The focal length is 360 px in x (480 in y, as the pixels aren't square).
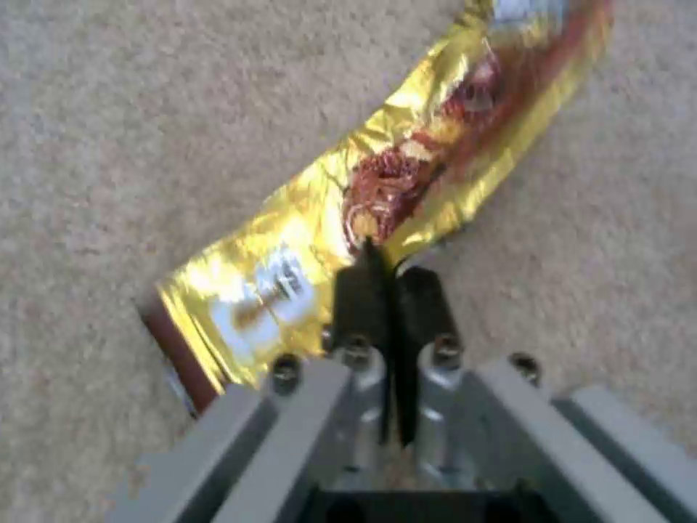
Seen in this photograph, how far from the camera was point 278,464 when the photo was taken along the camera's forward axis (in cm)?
6.1

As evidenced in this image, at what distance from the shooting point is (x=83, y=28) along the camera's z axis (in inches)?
5.69

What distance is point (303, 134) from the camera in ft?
0.46

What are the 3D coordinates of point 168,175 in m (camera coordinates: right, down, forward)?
(-0.065, -0.024, 0.127)

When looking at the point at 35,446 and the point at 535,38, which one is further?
the point at 535,38

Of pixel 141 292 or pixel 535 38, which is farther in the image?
pixel 535 38

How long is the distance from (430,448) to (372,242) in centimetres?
5.6

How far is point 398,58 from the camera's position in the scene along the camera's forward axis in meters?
0.16

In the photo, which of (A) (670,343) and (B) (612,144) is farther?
(B) (612,144)

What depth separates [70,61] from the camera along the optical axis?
0.14 meters

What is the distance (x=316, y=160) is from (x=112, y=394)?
0.09 metres

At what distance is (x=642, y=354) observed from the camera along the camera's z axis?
0.13 meters

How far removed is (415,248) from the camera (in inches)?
5.04

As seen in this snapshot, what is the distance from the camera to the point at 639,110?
0.17 m

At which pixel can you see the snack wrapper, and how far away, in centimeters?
(378, 195), 13.3 centimeters

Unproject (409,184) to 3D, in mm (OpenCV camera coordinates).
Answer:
(23, -23, 135)

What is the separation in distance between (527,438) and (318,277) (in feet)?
0.25
